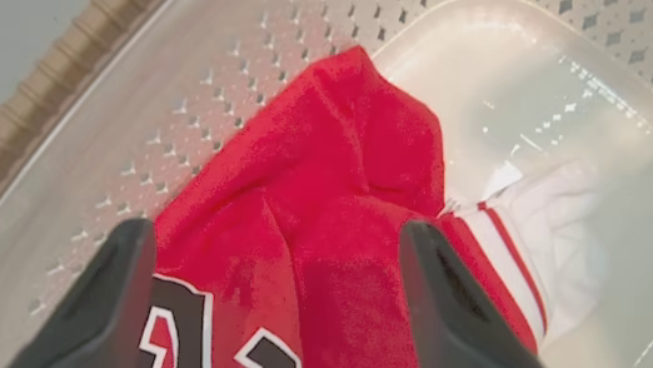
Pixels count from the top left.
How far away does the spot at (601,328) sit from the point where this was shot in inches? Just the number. 9.5
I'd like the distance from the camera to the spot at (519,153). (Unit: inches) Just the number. 9.8
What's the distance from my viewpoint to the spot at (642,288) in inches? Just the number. 9.4
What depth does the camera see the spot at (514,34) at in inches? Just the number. 9.7
